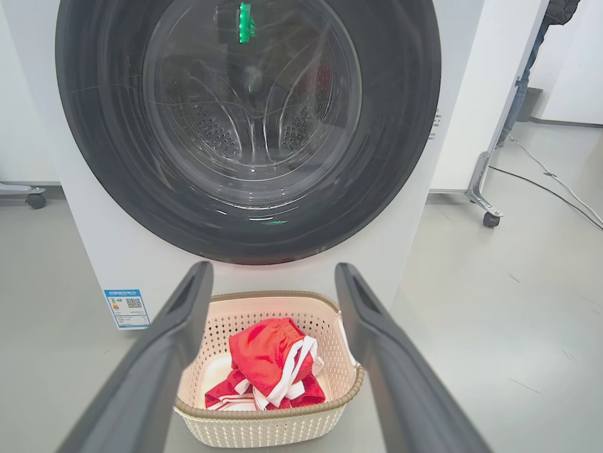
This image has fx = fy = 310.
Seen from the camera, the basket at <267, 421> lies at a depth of 0.373 metres.
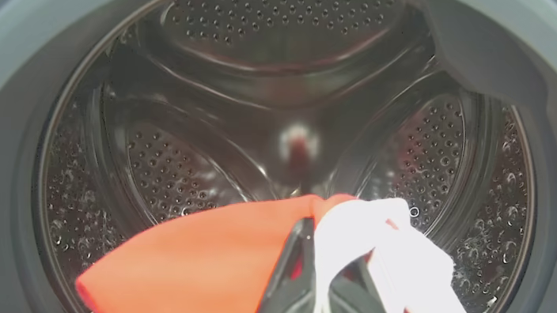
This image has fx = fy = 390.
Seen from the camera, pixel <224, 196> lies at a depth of 0.514 metres.
